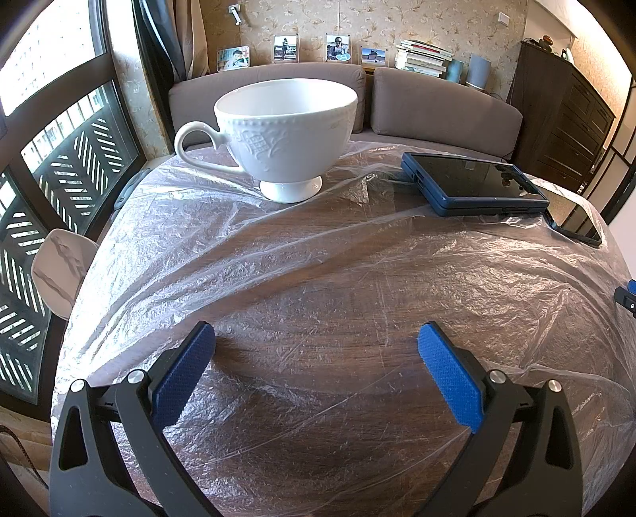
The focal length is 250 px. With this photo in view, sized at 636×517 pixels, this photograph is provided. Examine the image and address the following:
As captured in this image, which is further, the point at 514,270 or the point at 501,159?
the point at 501,159

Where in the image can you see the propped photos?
(338, 47)

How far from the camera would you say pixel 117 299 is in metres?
0.12

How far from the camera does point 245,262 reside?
13.2 centimetres

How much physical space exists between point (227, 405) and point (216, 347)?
28 mm

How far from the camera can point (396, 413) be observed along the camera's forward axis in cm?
8.8

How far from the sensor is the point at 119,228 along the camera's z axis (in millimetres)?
150

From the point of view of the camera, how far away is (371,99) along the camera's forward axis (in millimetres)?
959

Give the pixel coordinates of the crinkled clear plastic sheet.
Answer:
[318,254]

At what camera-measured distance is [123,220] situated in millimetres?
155

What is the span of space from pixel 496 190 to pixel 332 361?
18.2 centimetres

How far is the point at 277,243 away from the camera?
0.14m

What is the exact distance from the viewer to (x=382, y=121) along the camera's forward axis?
99.7 centimetres

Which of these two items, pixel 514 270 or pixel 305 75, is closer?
pixel 514 270

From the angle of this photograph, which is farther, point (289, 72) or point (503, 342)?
point (289, 72)

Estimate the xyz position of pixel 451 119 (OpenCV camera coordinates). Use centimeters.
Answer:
(67.9, -70.2, 93.1)

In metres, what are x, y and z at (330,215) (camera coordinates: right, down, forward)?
(0.009, -0.028, 0.153)

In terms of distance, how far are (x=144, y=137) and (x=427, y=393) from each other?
1.42 meters

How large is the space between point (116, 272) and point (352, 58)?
133.9 cm
